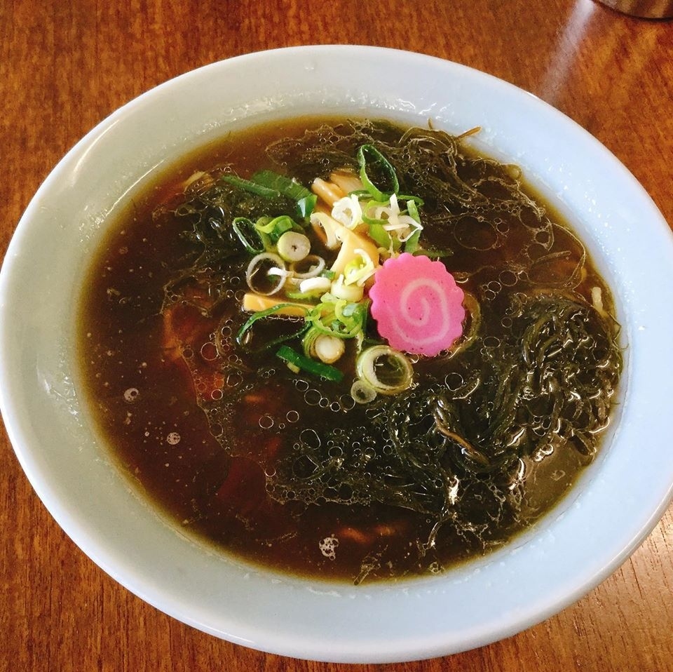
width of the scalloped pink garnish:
3cm.
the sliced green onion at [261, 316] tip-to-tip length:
2cm.
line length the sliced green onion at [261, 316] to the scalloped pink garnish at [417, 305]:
5cm.
